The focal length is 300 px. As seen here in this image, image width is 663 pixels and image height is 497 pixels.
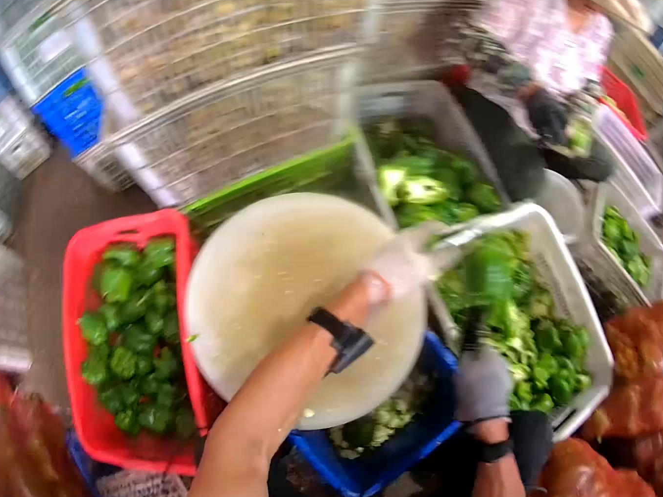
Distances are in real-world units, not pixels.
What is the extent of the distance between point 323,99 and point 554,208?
2.763ft

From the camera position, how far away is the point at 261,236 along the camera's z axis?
59.5 cm

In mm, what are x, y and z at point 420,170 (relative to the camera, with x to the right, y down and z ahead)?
(215, -190, 694)

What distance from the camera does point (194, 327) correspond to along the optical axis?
0.540m

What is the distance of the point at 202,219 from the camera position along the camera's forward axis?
29.07 inches

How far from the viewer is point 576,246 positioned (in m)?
0.752

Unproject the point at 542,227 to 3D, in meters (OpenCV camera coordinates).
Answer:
(0.551, -0.055, 0.652)

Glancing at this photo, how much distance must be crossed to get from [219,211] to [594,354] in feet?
3.562

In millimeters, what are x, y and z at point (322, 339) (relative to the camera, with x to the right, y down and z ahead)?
(-11, 100, 324)

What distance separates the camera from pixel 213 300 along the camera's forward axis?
0.554 meters

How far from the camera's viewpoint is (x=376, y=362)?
531mm

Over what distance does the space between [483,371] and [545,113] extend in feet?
1.735

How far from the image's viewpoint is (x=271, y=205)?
2.066ft

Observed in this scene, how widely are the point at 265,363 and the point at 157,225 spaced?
50.1cm

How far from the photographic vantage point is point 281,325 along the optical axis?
22.15 inches

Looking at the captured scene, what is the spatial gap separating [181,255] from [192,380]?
0.263 meters

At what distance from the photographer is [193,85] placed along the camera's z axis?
40.0 centimetres
